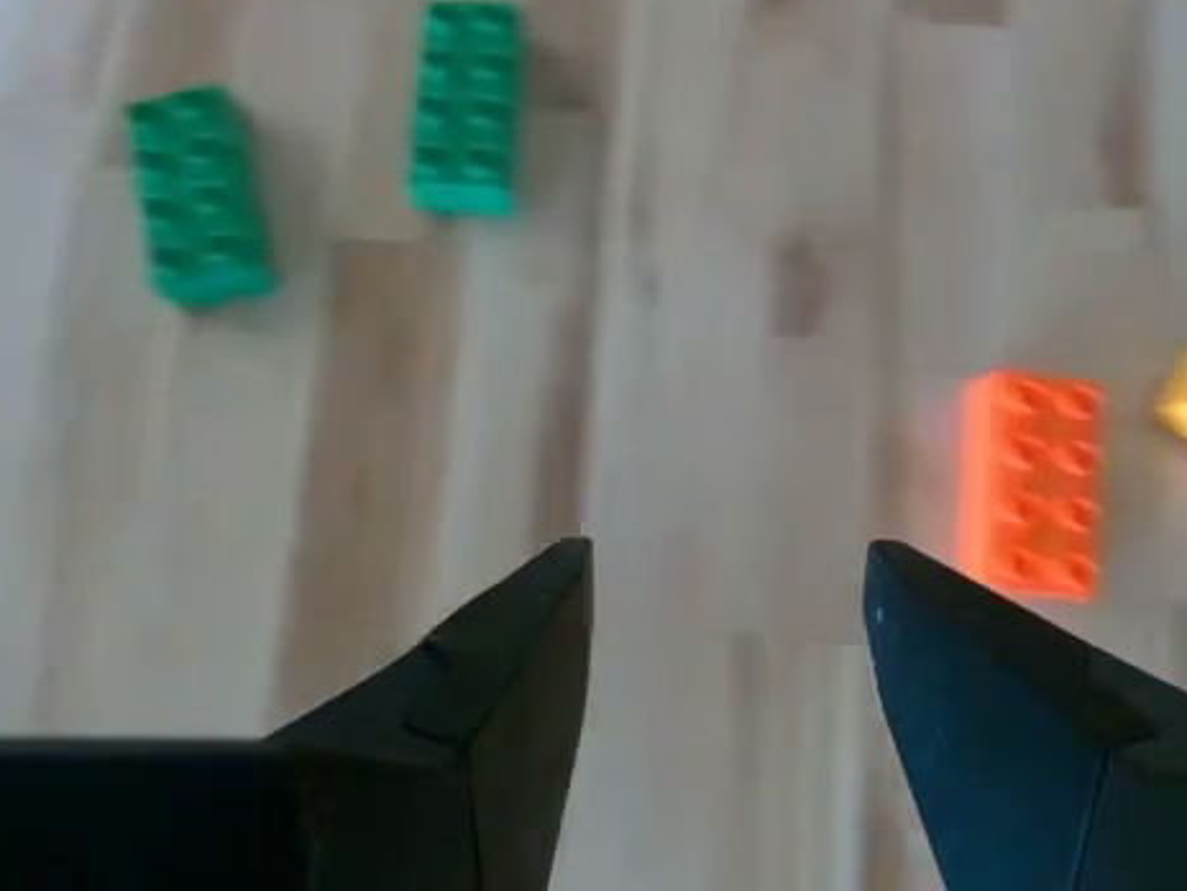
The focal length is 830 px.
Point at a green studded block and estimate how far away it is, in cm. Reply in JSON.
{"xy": [466, 119], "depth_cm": 25.1}
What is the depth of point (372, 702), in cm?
6.4
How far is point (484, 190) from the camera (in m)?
0.251
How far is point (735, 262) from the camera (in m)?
0.266
